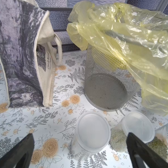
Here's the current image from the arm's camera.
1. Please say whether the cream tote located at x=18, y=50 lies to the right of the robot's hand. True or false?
false
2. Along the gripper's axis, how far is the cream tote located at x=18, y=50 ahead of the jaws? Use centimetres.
It's 21.4cm.
